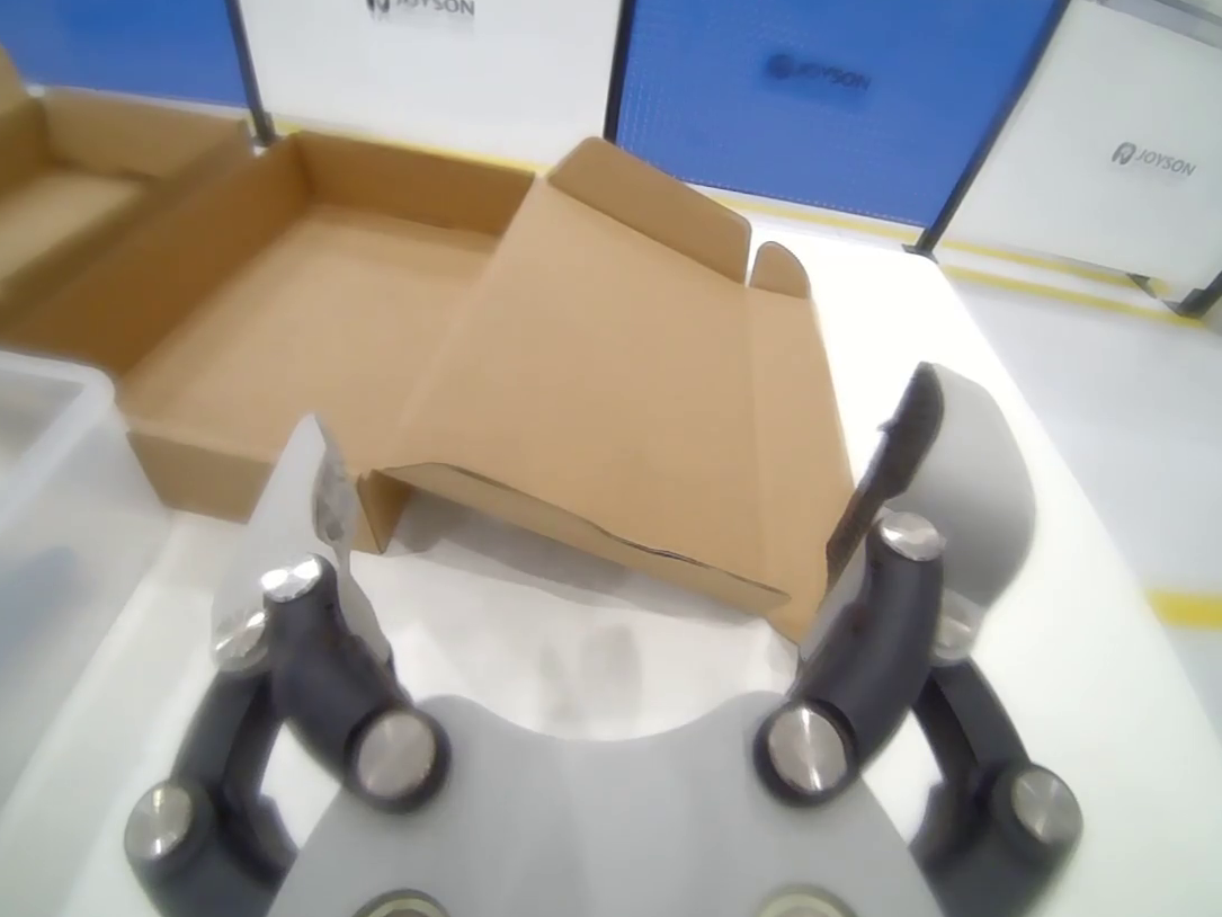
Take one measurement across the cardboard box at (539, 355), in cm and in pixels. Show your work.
True span ≈ 48.9 cm
Edge pixels: (96, 262), (838, 418)
Span in pixels = √((838 − 96)² + (418 − 262)²) = 758 px
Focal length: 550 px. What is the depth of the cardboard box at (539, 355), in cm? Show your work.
Depth = focal length × true span ÷ span in pixels = 550 × 48.9 ÷ 758 = 35.5 cm
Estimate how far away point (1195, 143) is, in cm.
217.8
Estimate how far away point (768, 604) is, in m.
0.250
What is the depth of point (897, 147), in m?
2.263
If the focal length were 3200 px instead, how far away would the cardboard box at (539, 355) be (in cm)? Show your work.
Depth = focal length × true span ÷ span in pixels = 3200 × 48.9 ÷ 758 = 206.4 cm
